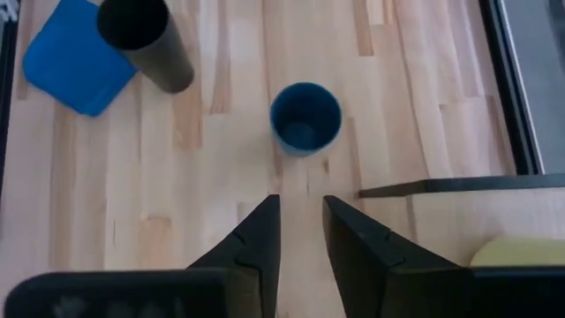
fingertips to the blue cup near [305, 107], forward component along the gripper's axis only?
0.280 m
